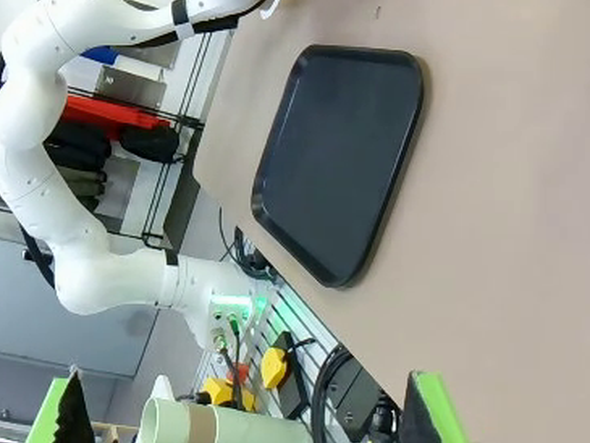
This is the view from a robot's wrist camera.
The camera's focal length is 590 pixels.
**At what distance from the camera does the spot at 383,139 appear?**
Depth: 61.3 centimetres.

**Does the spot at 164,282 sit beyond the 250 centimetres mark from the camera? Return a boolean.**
false

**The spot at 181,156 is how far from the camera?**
I'd say 449.9 centimetres.

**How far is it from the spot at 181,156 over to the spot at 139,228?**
The distance is about 69.6 centimetres.

